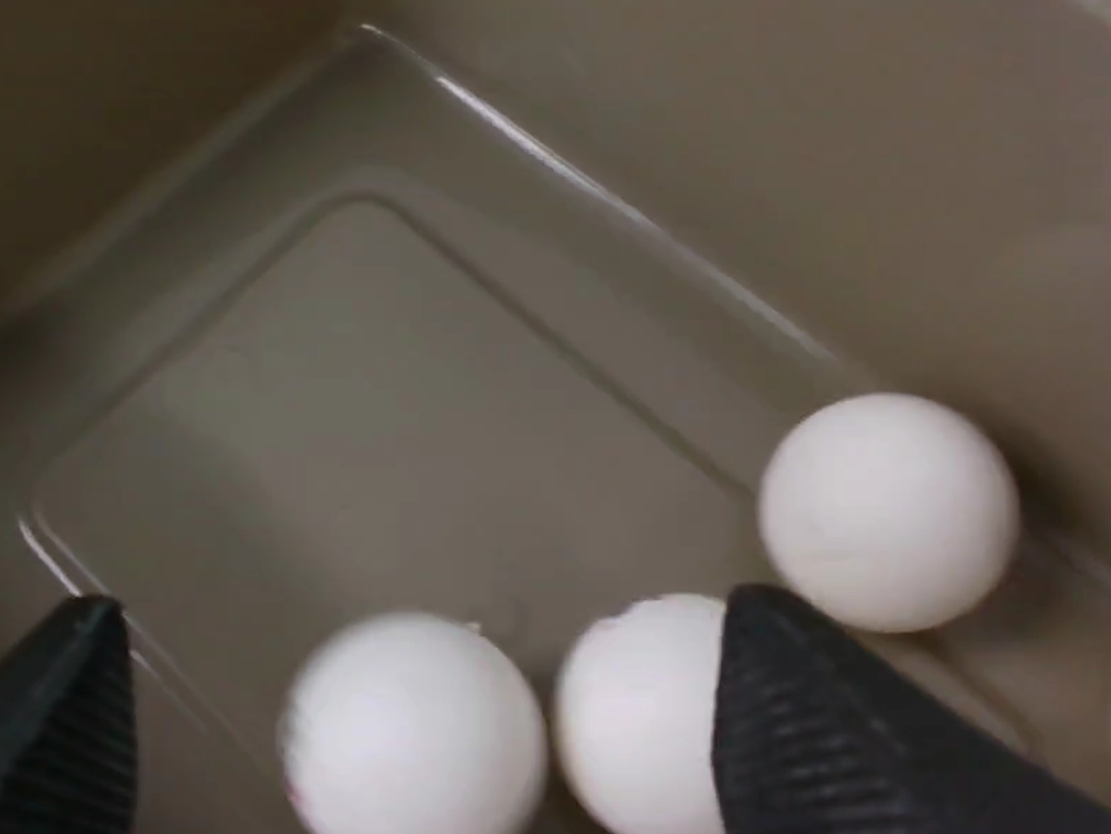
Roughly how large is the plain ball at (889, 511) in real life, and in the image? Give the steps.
Physical size ≈ 3.8 cm
Edge pixels: (889, 394), (889, 631)
Size in the image = 631 − 394 = 237 px
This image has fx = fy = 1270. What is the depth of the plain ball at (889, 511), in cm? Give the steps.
Depth = focal length × physical size / size in the image = 1270 × 3.8 / 237 = 20.4 cm
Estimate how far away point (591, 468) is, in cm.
24.0
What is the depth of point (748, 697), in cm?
10.8
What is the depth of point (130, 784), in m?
0.117
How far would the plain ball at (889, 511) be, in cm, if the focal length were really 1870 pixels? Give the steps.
Depth = focal length × physical size / size in the image = 1870 × 3.8 / 237 = 30.0 cm
